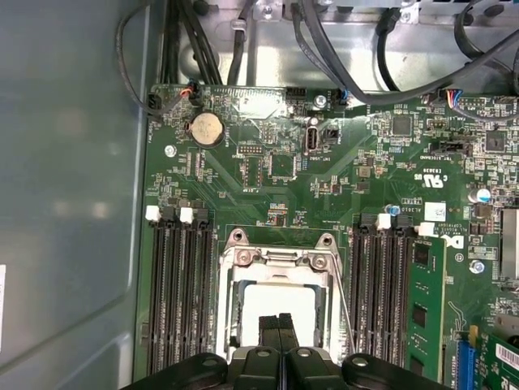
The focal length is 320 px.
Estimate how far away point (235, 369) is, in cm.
10.6
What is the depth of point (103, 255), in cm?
16.7
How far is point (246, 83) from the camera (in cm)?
22.2
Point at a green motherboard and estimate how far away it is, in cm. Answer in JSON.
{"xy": [409, 183], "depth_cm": 20.0}
